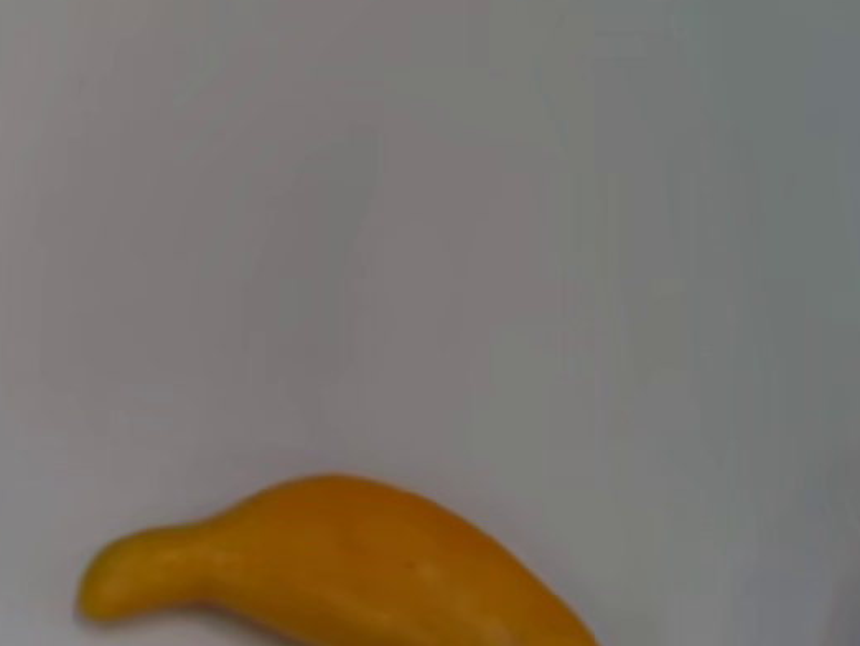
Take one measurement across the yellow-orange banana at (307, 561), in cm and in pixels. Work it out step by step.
Physical size ≈ 8.8 cm
Edges: (93, 561), (518, 561)
Size in the image = 518 - 93 = 425 px
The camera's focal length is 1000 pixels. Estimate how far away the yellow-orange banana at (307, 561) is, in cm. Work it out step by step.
Depth = focal length · physical size / size in the image = 1000 · 8.8 / 425 = 20.7 cm
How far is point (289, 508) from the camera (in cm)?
20.9
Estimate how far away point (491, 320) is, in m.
0.278
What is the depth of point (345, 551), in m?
0.204
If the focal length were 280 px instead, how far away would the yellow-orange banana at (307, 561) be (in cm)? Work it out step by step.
Depth = focal length · physical size / size in the image = 280 · 8.8 / 425 = 5.8 cm
